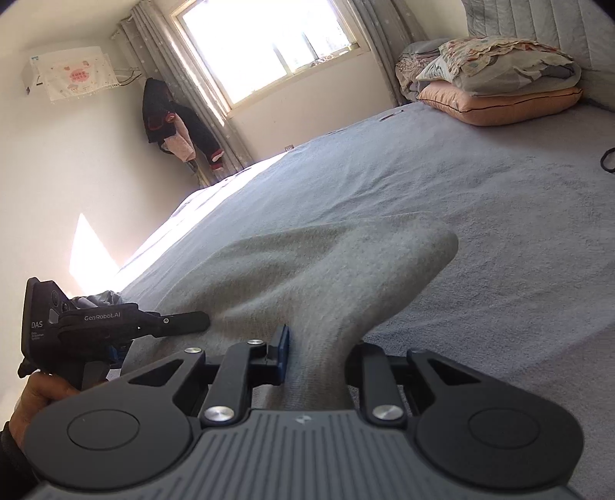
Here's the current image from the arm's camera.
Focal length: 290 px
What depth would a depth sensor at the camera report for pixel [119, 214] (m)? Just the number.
1.92
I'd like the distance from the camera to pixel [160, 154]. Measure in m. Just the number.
2.39
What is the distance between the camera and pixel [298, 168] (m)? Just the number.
1.18
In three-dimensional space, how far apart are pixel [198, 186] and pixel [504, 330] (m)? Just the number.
3.04
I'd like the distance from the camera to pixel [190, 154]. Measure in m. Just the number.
2.36
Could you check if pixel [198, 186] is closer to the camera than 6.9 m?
Yes.
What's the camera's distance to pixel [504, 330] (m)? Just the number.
0.24
